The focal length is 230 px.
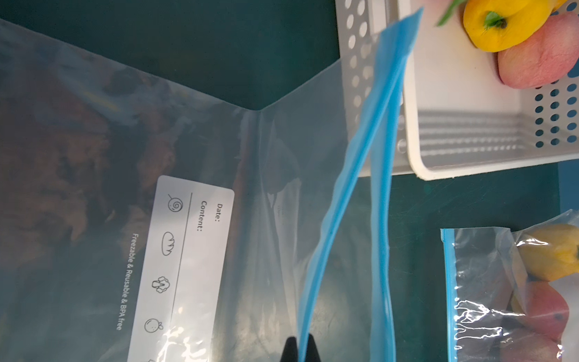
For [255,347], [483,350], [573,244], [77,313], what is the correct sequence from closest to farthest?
[77,313]
[255,347]
[483,350]
[573,244]

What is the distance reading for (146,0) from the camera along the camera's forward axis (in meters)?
0.164

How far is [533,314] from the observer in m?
0.248

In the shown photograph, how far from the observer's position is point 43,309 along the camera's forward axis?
5.38 inches

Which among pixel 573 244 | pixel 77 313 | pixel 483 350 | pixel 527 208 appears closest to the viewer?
pixel 77 313

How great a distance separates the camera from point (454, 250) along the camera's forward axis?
0.801 ft

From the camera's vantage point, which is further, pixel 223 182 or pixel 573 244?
pixel 573 244

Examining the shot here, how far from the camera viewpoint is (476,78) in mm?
287

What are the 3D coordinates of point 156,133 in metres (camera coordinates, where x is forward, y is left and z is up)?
(0.162, 0.088, 0.028)

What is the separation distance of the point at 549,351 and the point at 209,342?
1.220 feet

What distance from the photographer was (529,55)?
0.265 meters

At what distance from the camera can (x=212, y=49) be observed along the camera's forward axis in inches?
6.98

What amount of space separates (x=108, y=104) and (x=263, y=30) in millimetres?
118

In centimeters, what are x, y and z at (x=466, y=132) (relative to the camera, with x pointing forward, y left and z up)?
(27.9, -21.5, 5.5)

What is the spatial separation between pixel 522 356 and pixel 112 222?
0.434 meters

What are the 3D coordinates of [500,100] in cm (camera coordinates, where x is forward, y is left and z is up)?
(30.6, -27.8, 9.8)

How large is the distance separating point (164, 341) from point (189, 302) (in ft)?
0.092

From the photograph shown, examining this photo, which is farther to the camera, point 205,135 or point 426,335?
point 426,335

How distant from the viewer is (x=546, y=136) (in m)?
0.305

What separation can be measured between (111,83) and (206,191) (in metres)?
0.083

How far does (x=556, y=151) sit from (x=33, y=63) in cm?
51.4

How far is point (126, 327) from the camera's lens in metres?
0.150

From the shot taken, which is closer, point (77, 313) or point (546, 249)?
point (77, 313)
